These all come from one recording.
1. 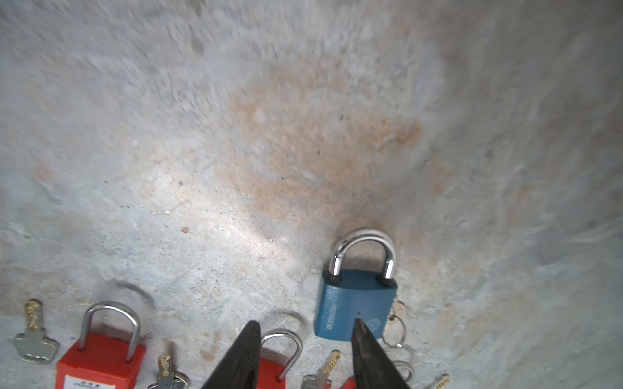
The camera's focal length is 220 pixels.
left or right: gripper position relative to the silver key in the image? right
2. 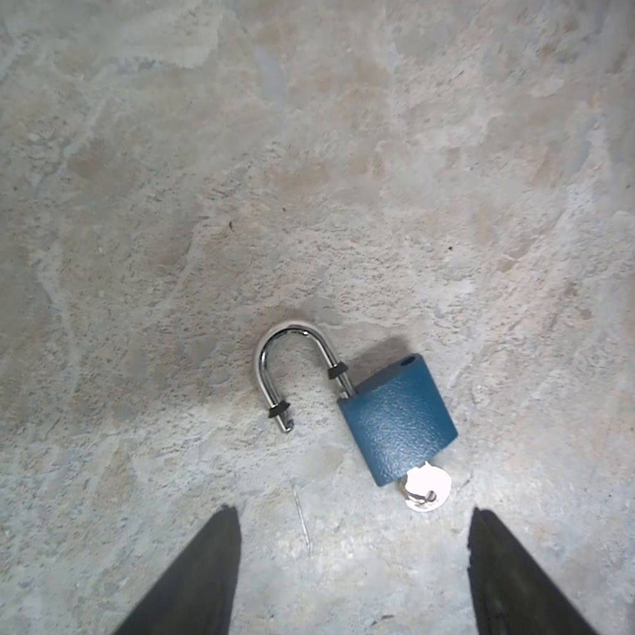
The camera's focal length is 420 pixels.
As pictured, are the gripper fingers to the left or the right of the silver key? left
